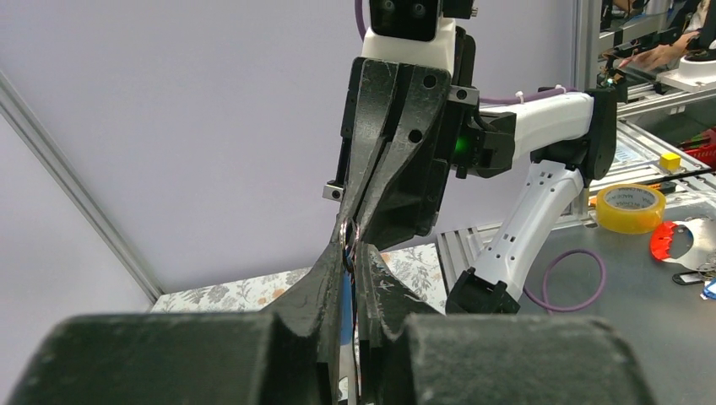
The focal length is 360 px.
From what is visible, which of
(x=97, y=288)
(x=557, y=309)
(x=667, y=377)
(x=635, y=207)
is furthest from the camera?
(x=97, y=288)

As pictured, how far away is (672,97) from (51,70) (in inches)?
59.34

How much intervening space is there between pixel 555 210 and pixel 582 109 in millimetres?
132

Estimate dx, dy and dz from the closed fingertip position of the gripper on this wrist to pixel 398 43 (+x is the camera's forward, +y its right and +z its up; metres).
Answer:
(0.067, 0.026, 0.116)

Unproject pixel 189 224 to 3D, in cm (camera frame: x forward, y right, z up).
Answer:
(82.5, -38.9, -4.0)

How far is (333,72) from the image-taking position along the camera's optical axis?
0.647 m

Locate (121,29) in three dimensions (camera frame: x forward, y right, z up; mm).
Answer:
(615, -409, 304)

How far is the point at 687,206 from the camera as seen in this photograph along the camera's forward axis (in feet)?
2.262

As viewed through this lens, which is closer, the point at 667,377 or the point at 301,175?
the point at 667,377

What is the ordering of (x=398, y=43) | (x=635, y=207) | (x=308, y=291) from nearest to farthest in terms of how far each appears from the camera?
(x=308, y=291), (x=398, y=43), (x=635, y=207)

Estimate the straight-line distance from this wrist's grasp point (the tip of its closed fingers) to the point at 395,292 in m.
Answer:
0.059

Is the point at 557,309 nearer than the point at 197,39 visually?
Yes

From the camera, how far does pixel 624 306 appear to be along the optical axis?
0.552 m

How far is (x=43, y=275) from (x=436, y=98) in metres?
0.833

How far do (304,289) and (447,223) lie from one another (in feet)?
2.461

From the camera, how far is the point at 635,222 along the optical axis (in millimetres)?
656

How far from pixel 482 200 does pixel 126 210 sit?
0.792m

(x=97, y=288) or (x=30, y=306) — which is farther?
(x=97, y=288)

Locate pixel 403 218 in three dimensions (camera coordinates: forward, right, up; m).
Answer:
(0.222, 0.026, -0.007)

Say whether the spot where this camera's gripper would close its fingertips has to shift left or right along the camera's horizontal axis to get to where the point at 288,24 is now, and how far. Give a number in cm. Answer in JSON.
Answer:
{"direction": "left", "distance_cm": 11.8}

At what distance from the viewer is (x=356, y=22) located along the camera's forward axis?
0.592 metres

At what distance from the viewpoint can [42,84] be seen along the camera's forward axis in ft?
2.190

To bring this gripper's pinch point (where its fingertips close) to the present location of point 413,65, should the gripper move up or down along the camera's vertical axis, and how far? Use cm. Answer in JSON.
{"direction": "up", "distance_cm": 9.9}

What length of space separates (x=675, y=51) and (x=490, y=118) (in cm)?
113.5

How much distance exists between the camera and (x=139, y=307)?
88.9cm

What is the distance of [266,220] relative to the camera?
81.5 cm

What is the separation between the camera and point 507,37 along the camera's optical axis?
1.974 feet
